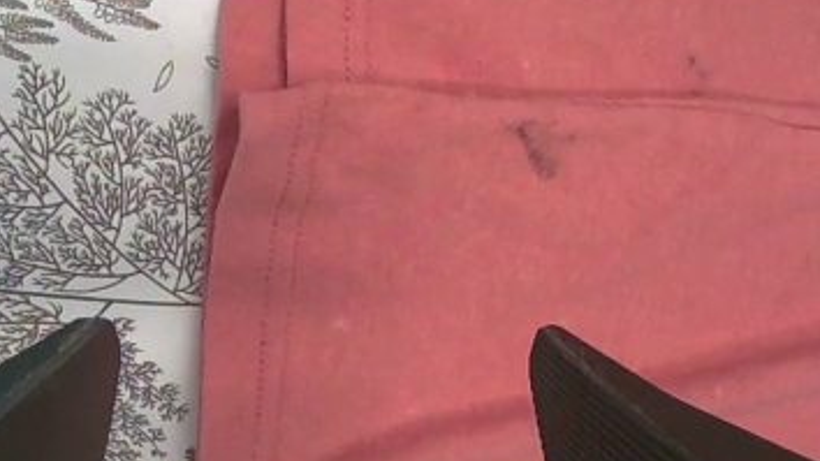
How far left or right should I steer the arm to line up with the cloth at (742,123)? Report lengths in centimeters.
10.4 to the right
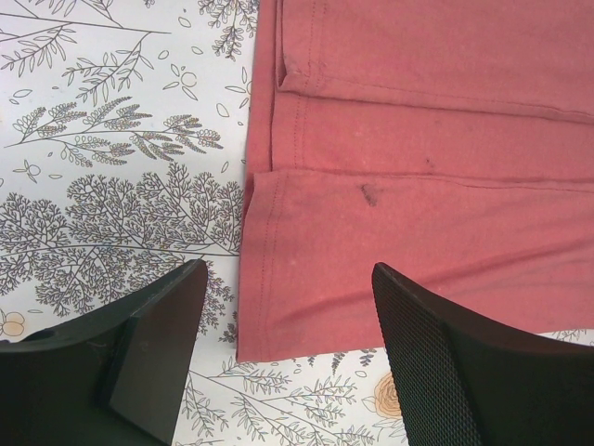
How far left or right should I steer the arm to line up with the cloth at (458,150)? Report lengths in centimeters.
11.0 to the right
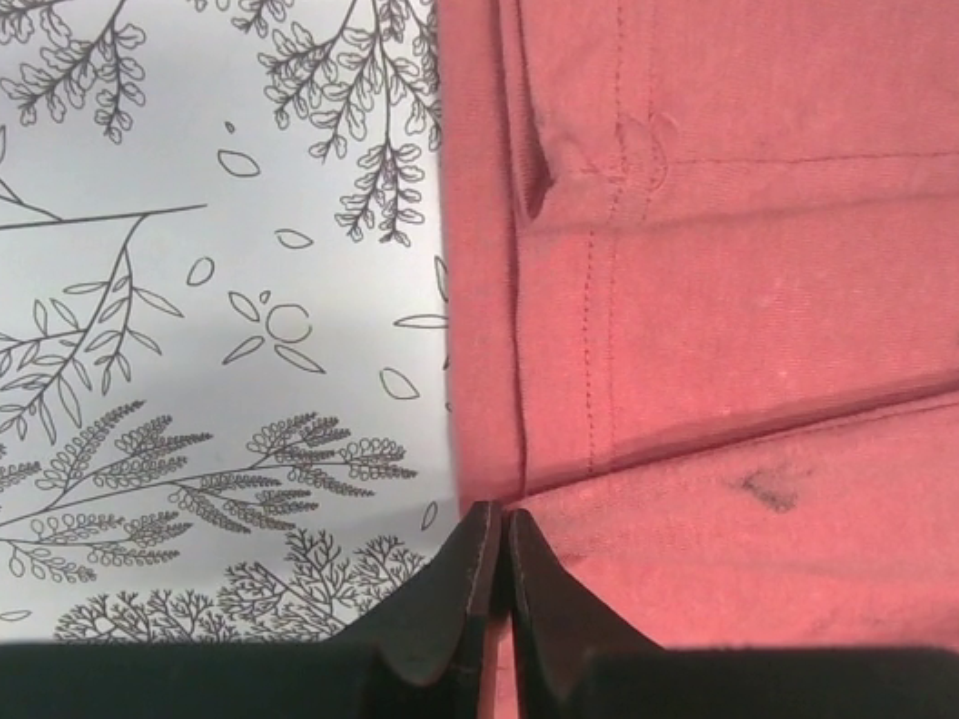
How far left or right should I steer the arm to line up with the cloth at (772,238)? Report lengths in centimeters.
5.6 to the right
